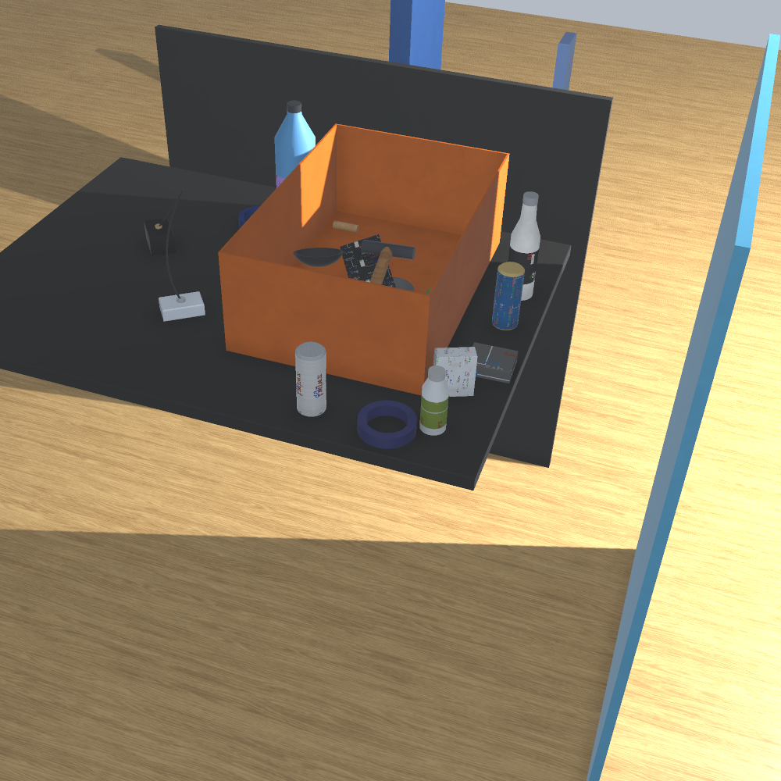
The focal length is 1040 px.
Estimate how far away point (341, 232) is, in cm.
238.6
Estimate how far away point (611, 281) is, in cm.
396.3
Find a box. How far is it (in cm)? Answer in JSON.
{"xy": [458, 369], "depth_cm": 188.9}
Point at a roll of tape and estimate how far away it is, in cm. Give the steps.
Location: (386, 437)
Edge pixels: (358, 424), (416, 424)
Apparent size = 416 - 358 = 58 px
True size: about 10.3 cm
Depth = focal length * true size / apparent size = 1040 * 10.3 / 58 = 184.7 cm
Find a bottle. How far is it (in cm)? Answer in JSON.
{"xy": [434, 402], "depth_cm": 179.5}
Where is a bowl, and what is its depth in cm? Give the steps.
Location: (318, 256)
Edge pixels: (296, 257), (340, 257)
Apparent size = 340 - 296 = 44 px
True size: about 9.0 cm
Depth = focal length * true size / apparent size = 1040 * 9.0 / 44 = 212.7 cm
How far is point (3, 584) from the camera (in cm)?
270.3
